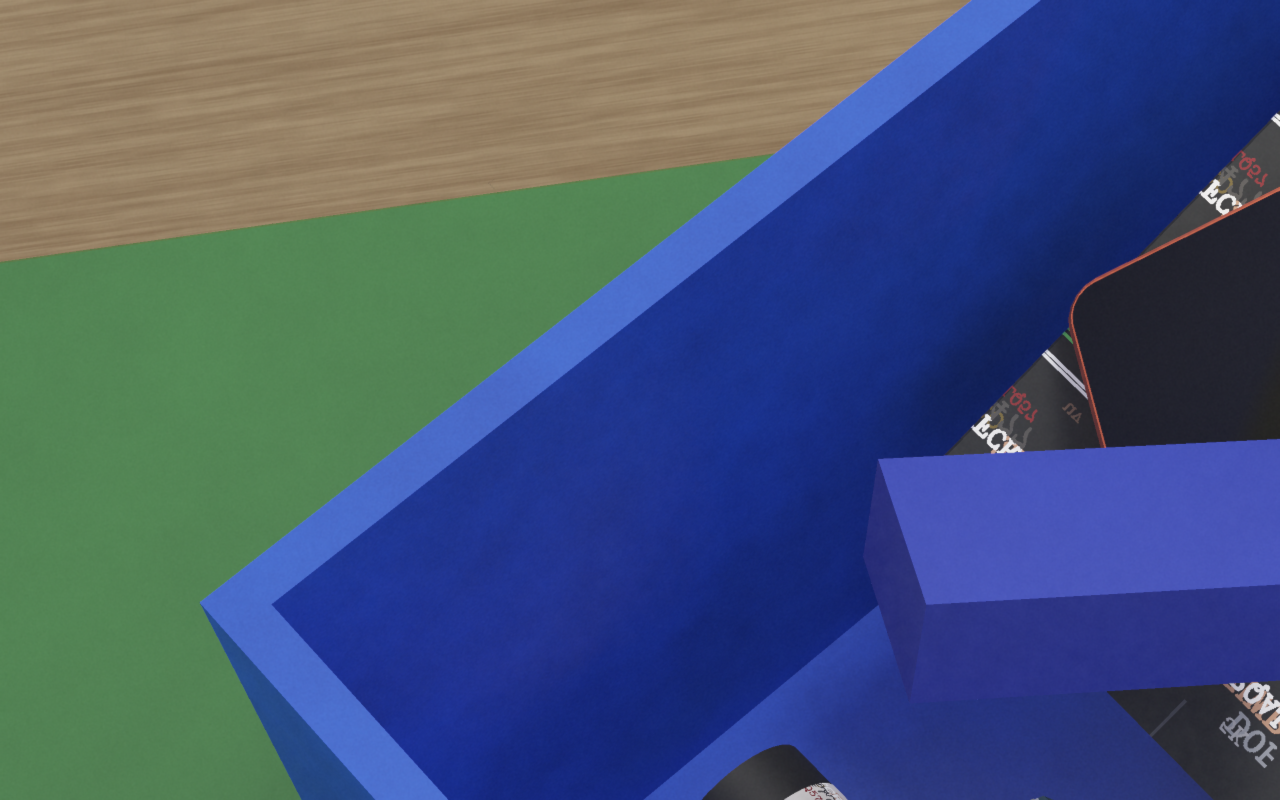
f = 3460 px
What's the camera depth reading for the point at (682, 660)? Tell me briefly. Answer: Depth: 896 mm.
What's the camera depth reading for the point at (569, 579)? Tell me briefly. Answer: Depth: 822 mm.
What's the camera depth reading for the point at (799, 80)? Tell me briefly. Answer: Depth: 1579 mm.
